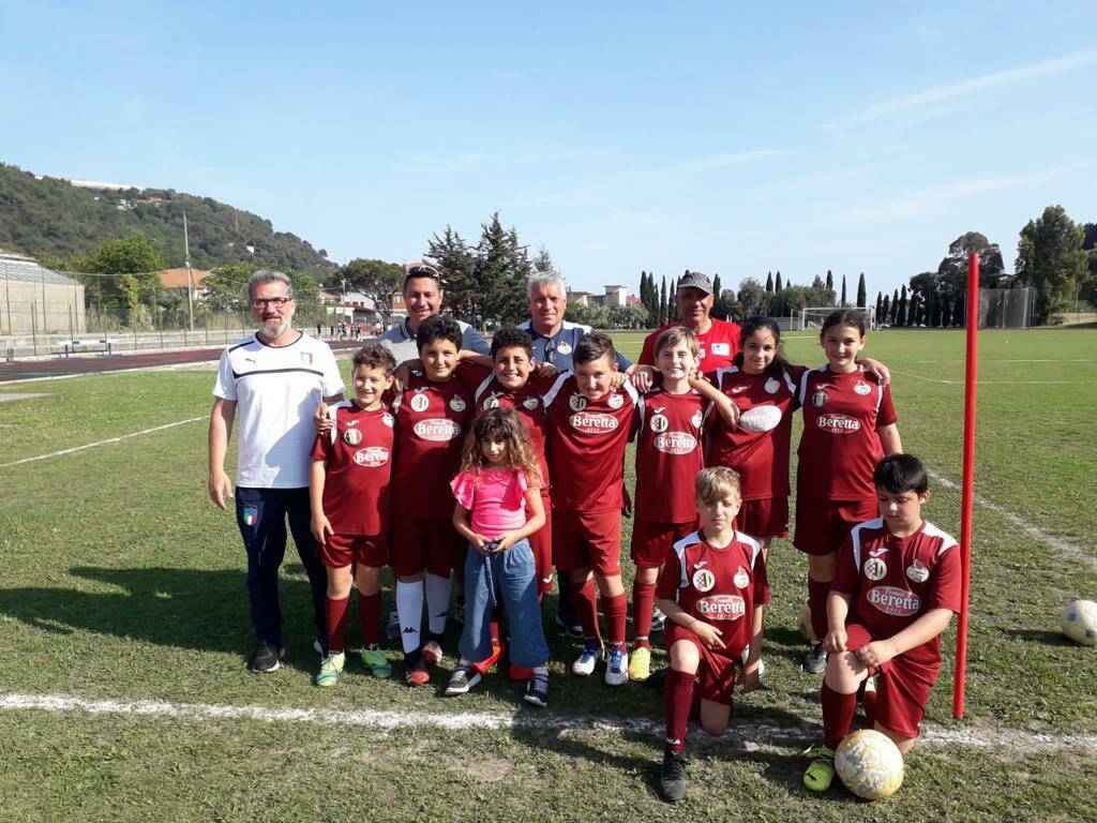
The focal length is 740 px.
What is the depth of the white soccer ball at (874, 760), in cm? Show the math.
Edge pixels: (869, 729), (869, 800)
True span ~ 25.5 cm
Span in pixels = 800 - 729 = 71 px
Distance = focal length * true span / span in pixels = 740 * 25.5 / 71 = 265.8 cm
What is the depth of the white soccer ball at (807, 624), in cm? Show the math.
Edge pixels: (803, 607), (812, 643)
True span ~ 20.4 cm
Span in pixels = sqrt((812 - 803)**2 + (643 - 607)**2) = 37 px
Distance = focal length * true span / span in pixels = 740 * 20.4 / 37 = 408.0 cm
